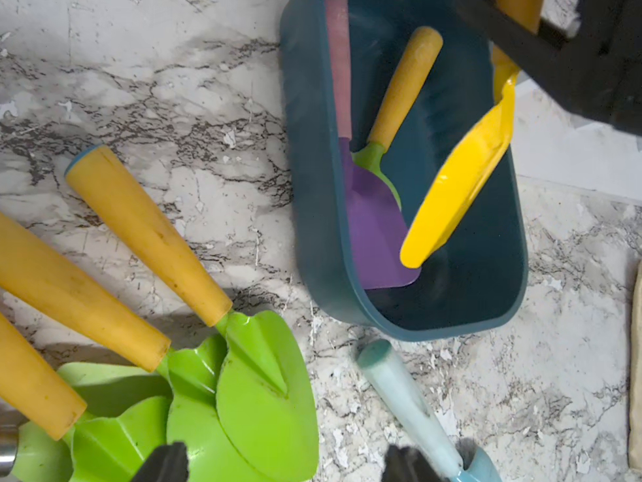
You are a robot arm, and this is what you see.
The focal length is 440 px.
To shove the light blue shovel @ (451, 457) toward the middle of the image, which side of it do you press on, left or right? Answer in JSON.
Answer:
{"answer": "right"}
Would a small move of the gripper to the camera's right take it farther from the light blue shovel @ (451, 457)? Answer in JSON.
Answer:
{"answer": "no"}
